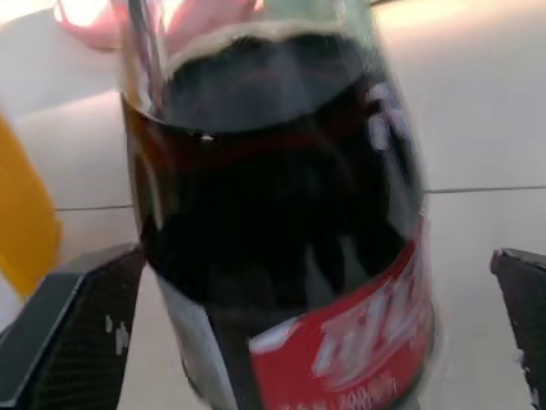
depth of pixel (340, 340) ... 3.0 inches
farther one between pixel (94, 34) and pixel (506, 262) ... pixel (94, 34)
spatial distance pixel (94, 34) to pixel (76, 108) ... 4.0 inches
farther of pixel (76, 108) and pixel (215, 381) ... pixel (76, 108)
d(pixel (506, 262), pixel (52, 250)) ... 8.1 inches
